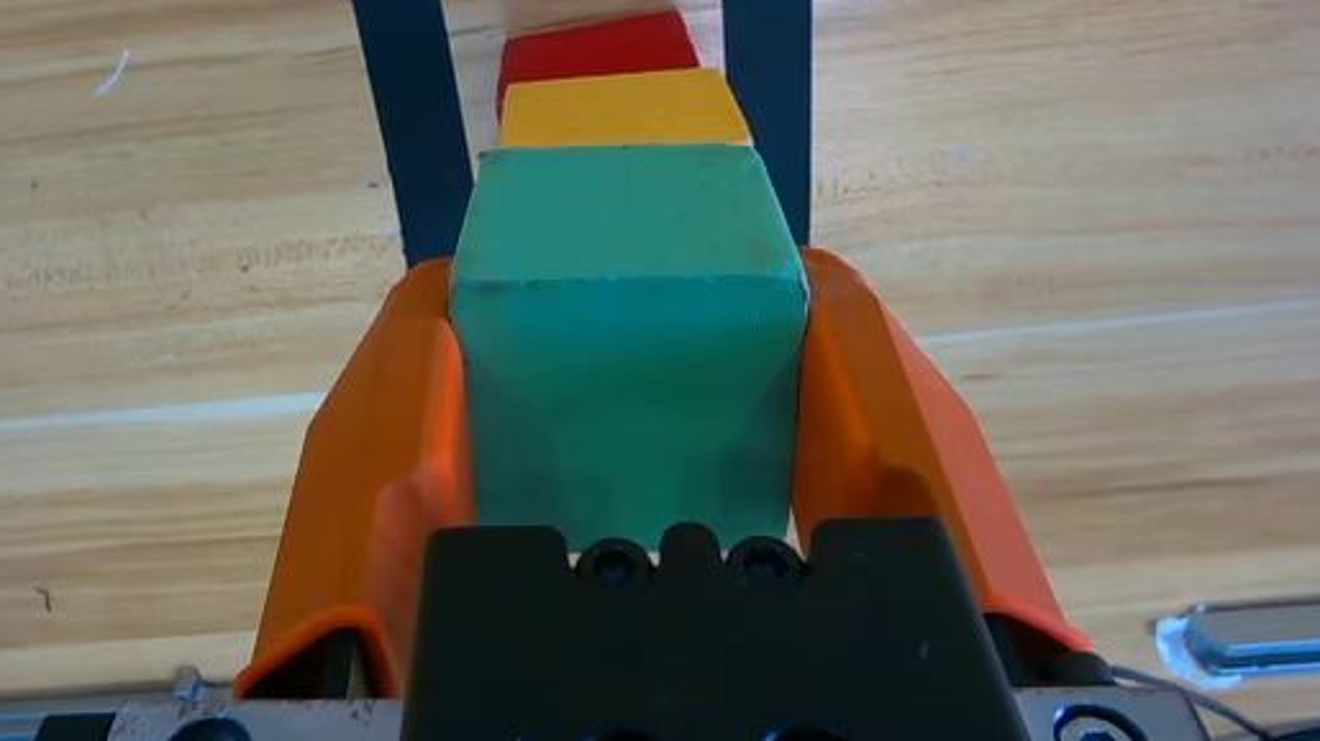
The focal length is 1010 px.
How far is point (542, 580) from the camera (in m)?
0.073
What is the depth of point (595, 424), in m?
0.122
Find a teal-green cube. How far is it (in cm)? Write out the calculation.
Location: (626, 278)
Opposite edges: (462, 347), (800, 347)
Span in pixels = 800 - 462 = 338 px
Physical span ≈ 3.9 cm
Distance from the camera = focal length · physical span / span in pixels = 1010 · 3.9 / 338 = 11.7 cm
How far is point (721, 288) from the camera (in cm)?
11.4
